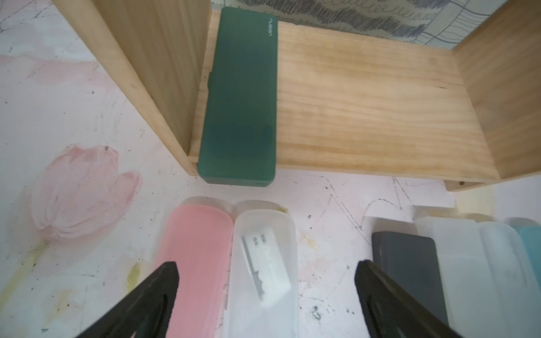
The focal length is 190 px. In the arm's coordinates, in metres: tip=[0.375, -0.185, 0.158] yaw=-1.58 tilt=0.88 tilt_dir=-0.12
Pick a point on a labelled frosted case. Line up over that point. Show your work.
Labelled frosted case: pixel (262, 310)
Spot straight below the gripper: (251, 260)
Error right in the picture ≈ 0.014 m
Error up in the picture ≈ -0.048 m
Picture right, in the arm's axes = (cos(yaw), sin(yaw)) = (cos(-1.58), sin(-1.58)) = (-0.009, -1.000)
Picture up, in the arm's axes = (-sin(yaw), cos(yaw)) = (1.000, -0.009)
Move = error right × picture right + error up × picture up = 0.014 × (-0.009, -1.000) + (-0.048) × (1.000, -0.009) = (-0.048, -0.014) m
Target = tip + move = (0.375, -0.185) + (-0.048, -0.014) = (0.327, -0.199) m
Distance to move = √((-0.048)² + (-0.014)²) = 0.050 m
Lined up before the move (within 0.02 m)? 0.050 ≥ 0.02, so no
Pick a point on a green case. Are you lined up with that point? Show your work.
Green case: pixel (237, 153)
Spot straight below the gripper: (251, 260)
Error right in the picture ≈ -0.020 m
Error up in the picture ≈ 0.085 m
Picture right, in the arm's axes = (cos(yaw), sin(yaw)) = (cos(-1.58), sin(-1.58)) = (-0.009, -1.000)
Picture up, in the arm's axes = (-sin(yaw), cos(yaw)) = (1.000, -0.009)
Move = error right × picture right + error up × picture up = -0.020 × (-0.009, -1.000) + 0.085 × (1.000, -0.009) = (0.085, 0.019) m
Target = tip + move = (0.375, -0.185) + (0.085, 0.019) = (0.460, -0.166) m
Distance to move = √(0.085² + 0.019²) = 0.087 m
Lined up (within 0.02 m)? 0.087 ≥ 0.02, so no
